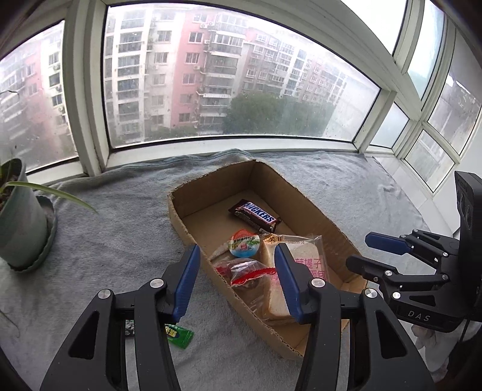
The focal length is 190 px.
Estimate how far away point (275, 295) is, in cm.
18.5
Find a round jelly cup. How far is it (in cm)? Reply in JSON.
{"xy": [245, 247], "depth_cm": 23.4}
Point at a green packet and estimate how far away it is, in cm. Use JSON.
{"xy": [178, 334], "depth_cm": 15.9}
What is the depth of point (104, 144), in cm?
26.3
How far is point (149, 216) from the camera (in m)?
0.26
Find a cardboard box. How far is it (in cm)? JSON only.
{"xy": [304, 198], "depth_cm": 26.8}
